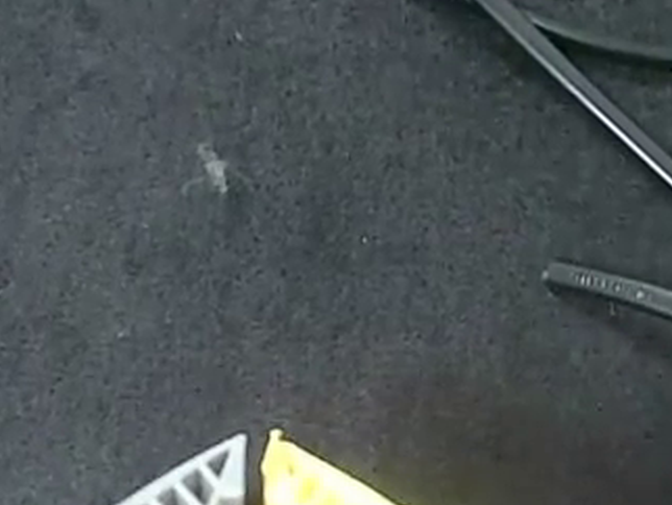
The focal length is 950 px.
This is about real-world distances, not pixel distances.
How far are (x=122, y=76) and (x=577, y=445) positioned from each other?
0.362 feet

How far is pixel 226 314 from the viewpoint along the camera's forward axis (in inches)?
6.85

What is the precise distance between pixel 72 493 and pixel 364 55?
3.88 inches

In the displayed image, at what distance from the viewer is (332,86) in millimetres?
183

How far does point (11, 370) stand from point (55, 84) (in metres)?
0.057

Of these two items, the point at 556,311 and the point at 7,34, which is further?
the point at 7,34

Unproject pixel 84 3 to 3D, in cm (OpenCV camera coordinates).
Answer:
(-5.0, -5.0, 19.2)

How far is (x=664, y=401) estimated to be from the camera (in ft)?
0.537

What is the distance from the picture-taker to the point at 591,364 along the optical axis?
0.166 metres

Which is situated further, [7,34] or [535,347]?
[7,34]

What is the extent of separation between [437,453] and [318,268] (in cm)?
4.0

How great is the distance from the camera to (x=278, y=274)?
175 millimetres

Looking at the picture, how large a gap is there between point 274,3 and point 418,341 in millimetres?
72

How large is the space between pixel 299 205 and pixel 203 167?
0.020 m

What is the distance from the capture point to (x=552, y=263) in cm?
17.0

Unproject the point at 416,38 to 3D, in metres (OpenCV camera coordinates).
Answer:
(0.015, -0.041, 0.184)

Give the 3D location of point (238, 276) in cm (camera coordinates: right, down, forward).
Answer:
(-1.8, 0.4, 17.6)

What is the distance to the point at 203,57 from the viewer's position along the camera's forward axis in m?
0.187

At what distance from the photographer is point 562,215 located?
173mm

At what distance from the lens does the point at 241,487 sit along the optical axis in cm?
12.0
